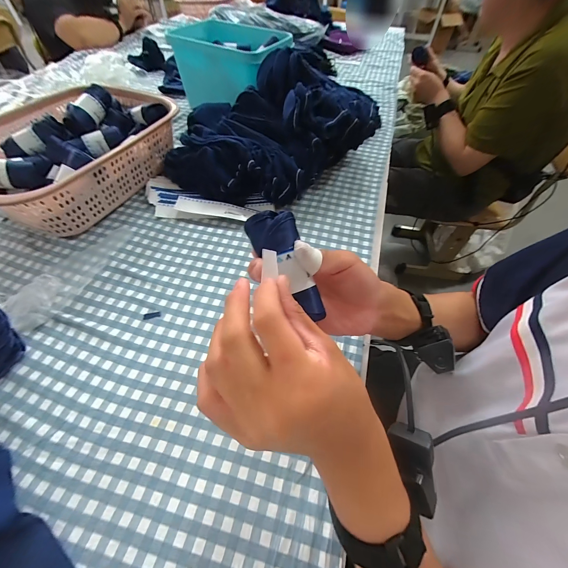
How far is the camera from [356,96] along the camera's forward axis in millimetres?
491

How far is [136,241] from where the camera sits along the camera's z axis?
0.452m

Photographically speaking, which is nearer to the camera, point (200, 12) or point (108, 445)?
point (108, 445)

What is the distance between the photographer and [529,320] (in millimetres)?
232

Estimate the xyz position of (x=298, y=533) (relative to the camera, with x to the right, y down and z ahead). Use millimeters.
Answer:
(14, 232, 245)

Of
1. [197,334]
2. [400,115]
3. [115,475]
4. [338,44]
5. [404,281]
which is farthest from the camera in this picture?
[400,115]

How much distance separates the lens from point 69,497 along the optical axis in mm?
257

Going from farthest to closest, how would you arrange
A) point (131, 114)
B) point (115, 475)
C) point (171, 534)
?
point (131, 114) > point (115, 475) > point (171, 534)

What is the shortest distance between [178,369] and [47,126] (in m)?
0.476

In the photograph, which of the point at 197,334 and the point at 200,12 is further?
the point at 200,12

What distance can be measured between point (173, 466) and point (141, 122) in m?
0.598

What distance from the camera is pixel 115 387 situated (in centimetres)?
31.6

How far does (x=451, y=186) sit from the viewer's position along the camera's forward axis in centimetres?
93.4

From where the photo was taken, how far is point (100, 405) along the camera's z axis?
30.4cm

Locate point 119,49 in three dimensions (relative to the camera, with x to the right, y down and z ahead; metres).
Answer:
(-0.630, -0.898, 1.007)

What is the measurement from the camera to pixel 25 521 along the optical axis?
0.763 feet

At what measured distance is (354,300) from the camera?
0.245 metres

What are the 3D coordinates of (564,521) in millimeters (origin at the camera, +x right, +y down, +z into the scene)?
(178, 151, 168)

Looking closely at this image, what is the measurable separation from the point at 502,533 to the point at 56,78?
1239 mm

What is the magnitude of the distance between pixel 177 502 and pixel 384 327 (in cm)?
26.8

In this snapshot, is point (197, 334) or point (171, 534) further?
point (197, 334)

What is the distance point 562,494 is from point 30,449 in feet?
1.513

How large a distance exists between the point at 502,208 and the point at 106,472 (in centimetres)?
144.4
